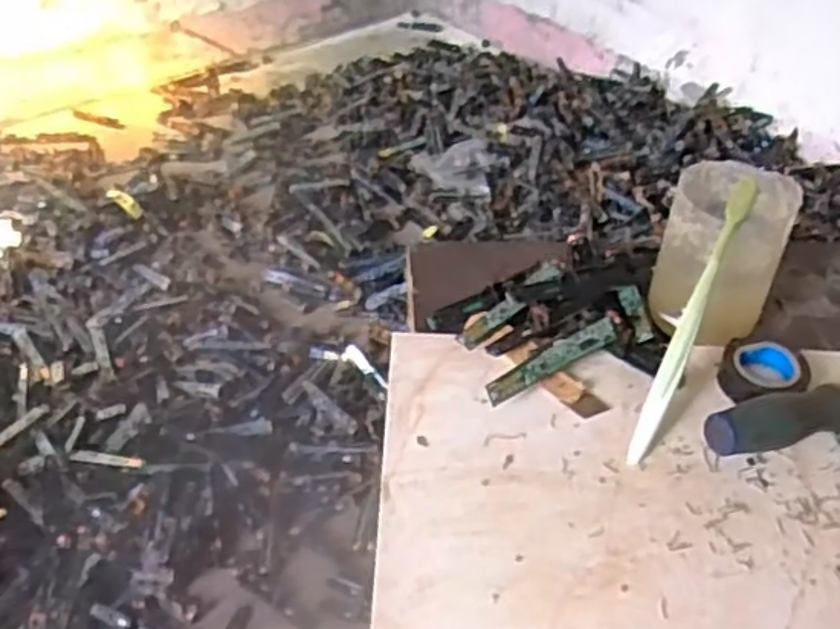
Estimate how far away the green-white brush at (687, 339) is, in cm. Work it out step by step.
Edge pixels: (749, 178), (631, 465)
Physical size parallel to the image plane ~ 18.6 cm
Size in the image = sqrt((749 - 631)**2 + (465 - 178)**2) = 310 px
Focal length ~ 870 px
Depth = focal length * physical size / size in the image = 870 * 18.6 / 310 = 52.2 cm
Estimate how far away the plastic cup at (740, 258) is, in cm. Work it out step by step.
Edge pixels: (748, 164), (697, 343)
Physical size parallel to the image plane ~ 12.4 cm
Size in the image = sqrt((748 - 697)**2 + (343 - 164)**2) = 186 px
Depth = focal length * physical size / size in the image = 870 * 12.4 / 186 = 58.0 cm
